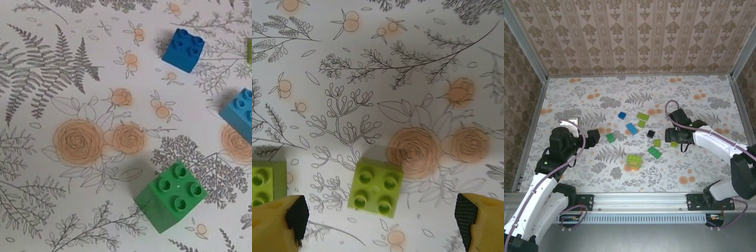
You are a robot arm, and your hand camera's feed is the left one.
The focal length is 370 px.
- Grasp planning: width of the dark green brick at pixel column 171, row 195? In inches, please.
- 1.2 in.
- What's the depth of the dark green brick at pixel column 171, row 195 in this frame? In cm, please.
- 24.7 cm.
